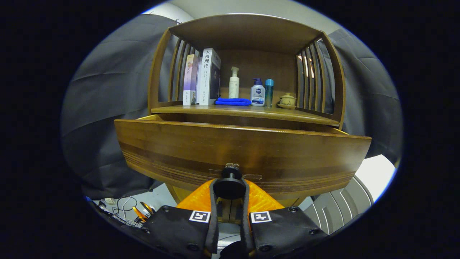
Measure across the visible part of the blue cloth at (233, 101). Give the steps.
Physical span ≈ 12.8 cm
Edge pixels: (215, 101), (250, 102)
Span in pixels = √((250 - 215)² + (102 - 101)²) = 35 px
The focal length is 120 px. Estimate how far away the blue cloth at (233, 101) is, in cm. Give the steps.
Depth = focal length × physical span / span in pixels = 120 × 12.8 / 35 = 43.9 cm
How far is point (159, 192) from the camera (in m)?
0.753
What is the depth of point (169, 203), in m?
0.662
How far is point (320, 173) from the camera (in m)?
0.146
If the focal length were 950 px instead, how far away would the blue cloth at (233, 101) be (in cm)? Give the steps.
Depth = focal length × physical span / span in pixels = 950 × 12.8 / 35 = 347.4 cm
